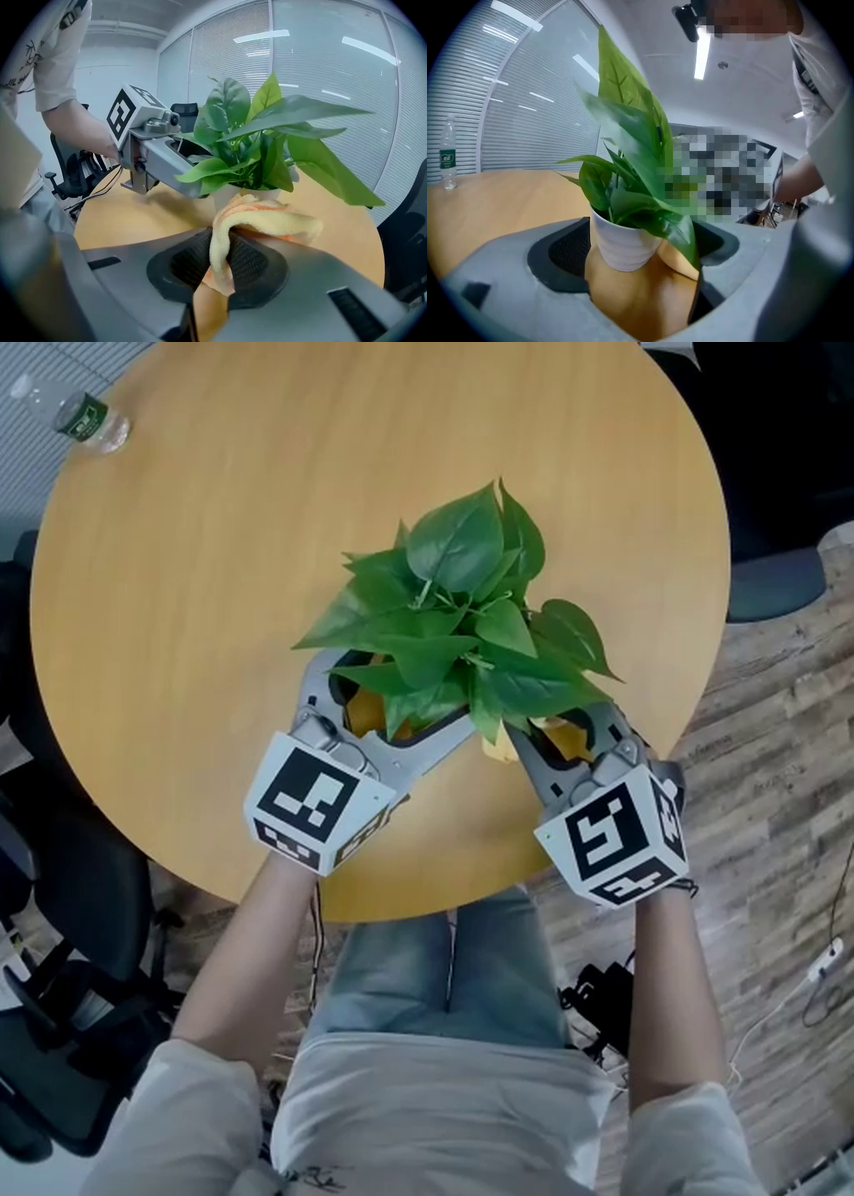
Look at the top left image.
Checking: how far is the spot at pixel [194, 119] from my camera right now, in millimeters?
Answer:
Approx. 1226 mm
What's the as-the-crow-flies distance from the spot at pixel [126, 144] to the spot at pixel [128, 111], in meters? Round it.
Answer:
Approx. 0.05 m
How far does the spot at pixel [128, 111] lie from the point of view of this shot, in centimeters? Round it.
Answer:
Approx. 11 cm
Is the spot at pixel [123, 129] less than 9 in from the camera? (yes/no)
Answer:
Yes
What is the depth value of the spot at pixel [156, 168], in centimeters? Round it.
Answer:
Approx. 13 cm
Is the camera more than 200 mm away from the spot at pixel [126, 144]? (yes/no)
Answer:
No
